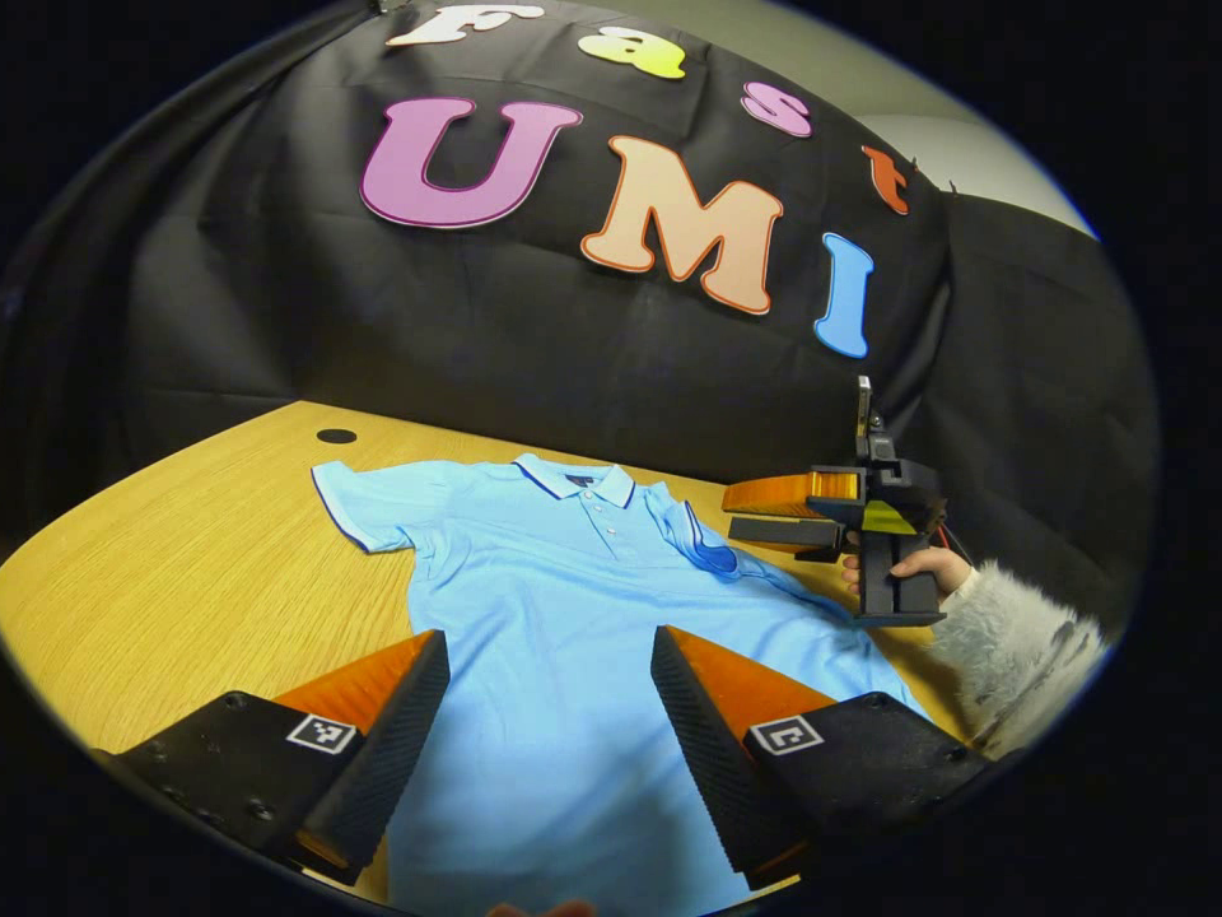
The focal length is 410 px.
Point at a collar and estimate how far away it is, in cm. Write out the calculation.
Location: (615, 485)
Edges: (524, 473), (634, 488)
Size in the image = sqrt((634 - 524)^2 + (488 - 473)^2) = 111 px
True size ≈ 14.8 cm
Distance = focal length * true size / size in the image = 410 * 14.8 / 111 = 54.7 cm
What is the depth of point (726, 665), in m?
0.109
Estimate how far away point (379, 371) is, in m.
0.555
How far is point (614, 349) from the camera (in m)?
0.573
